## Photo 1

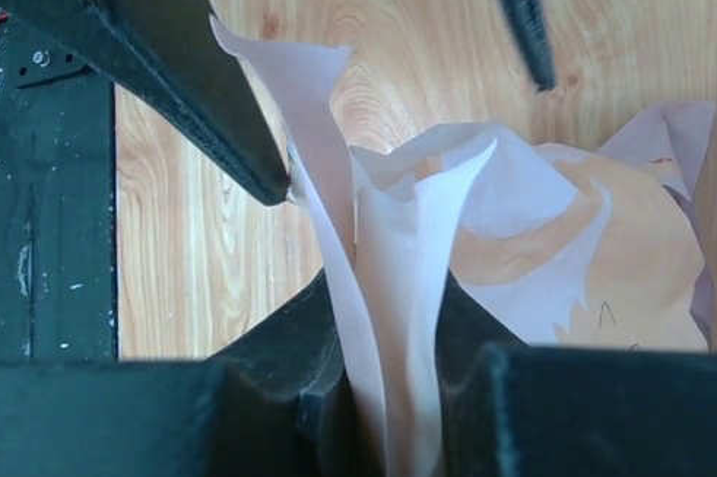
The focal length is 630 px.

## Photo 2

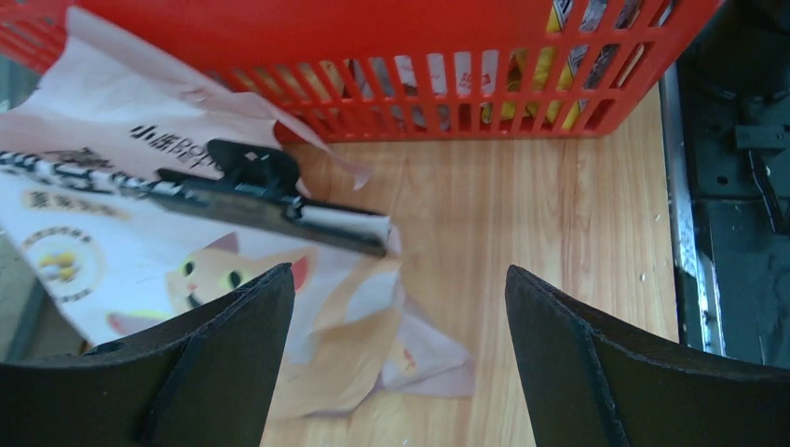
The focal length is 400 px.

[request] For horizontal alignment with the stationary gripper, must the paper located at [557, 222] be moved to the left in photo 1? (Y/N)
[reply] Y
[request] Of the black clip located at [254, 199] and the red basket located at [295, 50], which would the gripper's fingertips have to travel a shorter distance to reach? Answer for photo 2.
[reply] The black clip
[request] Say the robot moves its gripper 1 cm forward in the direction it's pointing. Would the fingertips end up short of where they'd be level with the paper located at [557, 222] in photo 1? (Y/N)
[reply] Y
